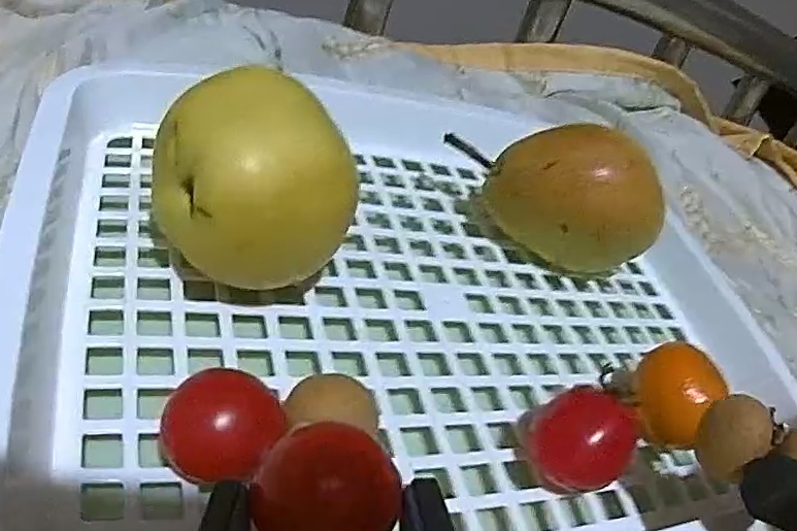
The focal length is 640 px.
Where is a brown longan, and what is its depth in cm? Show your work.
Position in the image: (333, 401)
Opposite edges: (286, 399), (377, 408)
Size in pixels = sqrt((377 - 286)^2 + (408 - 399)^2) = 91 px
Real size ≈ 2.4 cm
Depth = focal length * real size / size in pixels = 640 * 2.4 / 91 = 16.9 cm
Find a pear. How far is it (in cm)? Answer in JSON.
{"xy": [575, 198], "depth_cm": 24.0}
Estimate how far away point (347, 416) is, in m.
0.165
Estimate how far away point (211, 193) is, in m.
0.174
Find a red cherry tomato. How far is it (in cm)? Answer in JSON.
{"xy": [325, 494], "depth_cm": 10.9}
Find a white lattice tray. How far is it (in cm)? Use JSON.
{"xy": [436, 327], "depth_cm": 23.1}
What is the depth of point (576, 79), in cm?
44.7
